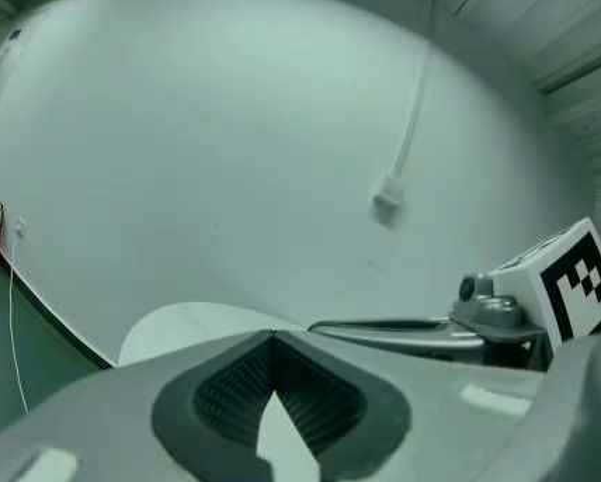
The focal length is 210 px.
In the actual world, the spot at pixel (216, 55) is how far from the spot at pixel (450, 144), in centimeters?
103.4 centimeters
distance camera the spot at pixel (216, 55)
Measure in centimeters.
64.4 centimeters
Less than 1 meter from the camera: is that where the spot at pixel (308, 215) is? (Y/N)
Y
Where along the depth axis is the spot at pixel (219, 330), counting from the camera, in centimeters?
49.0 centimeters
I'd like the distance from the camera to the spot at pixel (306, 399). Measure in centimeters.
8.3 centimeters
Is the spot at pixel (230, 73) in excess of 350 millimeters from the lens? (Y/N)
Y
